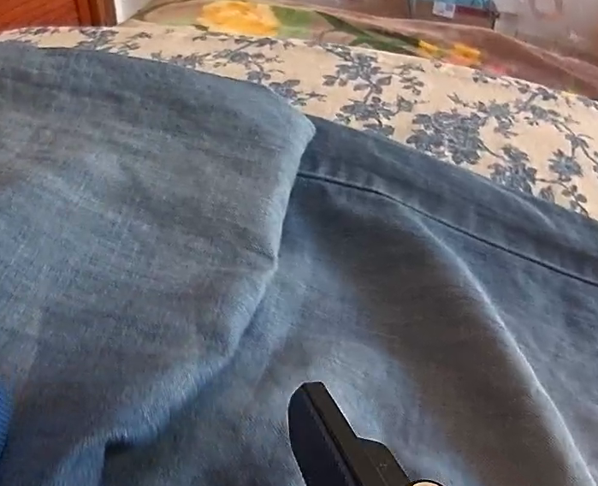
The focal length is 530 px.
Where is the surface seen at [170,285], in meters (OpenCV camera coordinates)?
(-0.043, 0.014, 0.173)

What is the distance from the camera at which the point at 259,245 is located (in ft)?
0.634

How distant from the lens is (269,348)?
16.1 cm

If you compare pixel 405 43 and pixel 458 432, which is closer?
pixel 458 432

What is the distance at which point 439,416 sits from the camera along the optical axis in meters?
0.155

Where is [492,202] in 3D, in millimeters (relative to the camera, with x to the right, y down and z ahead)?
(90, -18, 230)

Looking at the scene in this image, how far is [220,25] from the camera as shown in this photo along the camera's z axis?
117.1cm

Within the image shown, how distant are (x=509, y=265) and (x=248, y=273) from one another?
113 millimetres

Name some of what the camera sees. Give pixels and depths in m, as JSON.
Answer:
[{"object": "jeans", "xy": [162, 264], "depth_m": 0.180}]

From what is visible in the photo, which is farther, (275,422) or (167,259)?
(167,259)

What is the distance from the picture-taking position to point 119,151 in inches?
8.24

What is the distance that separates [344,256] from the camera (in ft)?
0.666

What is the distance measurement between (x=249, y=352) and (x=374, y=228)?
77 millimetres

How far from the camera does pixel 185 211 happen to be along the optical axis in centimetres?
19.8

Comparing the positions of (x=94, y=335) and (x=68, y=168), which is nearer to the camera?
(x=94, y=335)

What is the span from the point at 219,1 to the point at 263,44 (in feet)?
3.299

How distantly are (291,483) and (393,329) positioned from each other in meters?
0.071

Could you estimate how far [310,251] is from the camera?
0.204 metres
